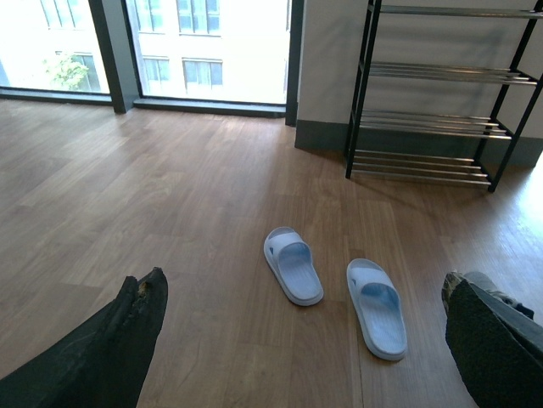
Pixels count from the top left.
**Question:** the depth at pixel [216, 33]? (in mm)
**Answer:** Approximately 1677 mm.

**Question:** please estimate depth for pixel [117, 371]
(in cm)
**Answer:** Maybe 7.4 cm.

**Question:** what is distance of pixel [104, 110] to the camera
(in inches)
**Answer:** That's 69.4 in.

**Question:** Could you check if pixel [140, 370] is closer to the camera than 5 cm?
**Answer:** No.

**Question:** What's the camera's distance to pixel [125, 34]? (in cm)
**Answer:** The depth is 166.9 cm.

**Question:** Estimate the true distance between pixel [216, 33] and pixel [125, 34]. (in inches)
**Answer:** Just about 17.9 in.

